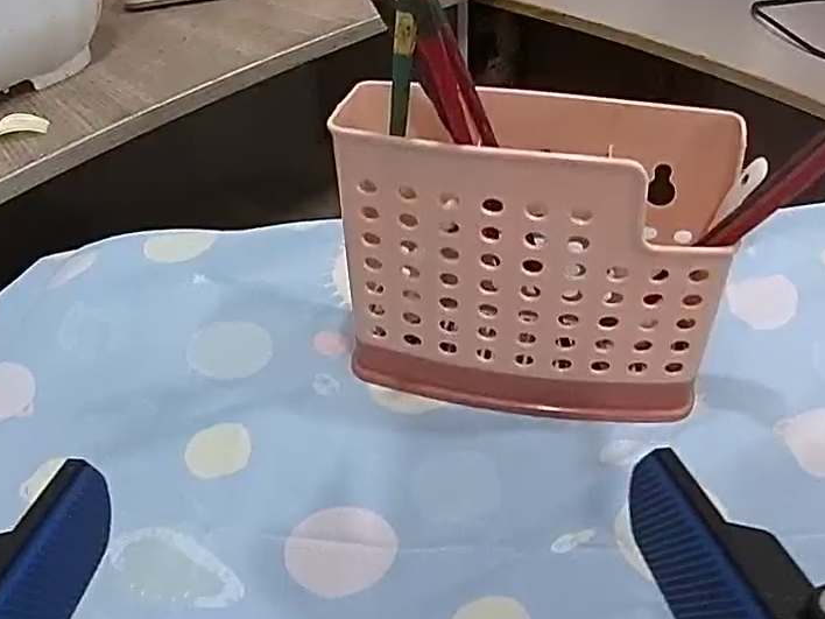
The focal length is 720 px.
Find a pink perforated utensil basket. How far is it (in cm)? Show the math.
Position in the image: (515, 276)
Opposite edges: (344, 233), (726, 272)
Size in the image = √((726 - 344)² + (272 - 233)²) = 384 px
Actual size ≈ 17.7 cm
Depth = focal length · actual size / size in the image = 720 · 17.7 / 384 = 33.2 cm
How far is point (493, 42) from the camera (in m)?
0.950
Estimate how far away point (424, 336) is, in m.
0.354
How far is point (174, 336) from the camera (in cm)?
41.0
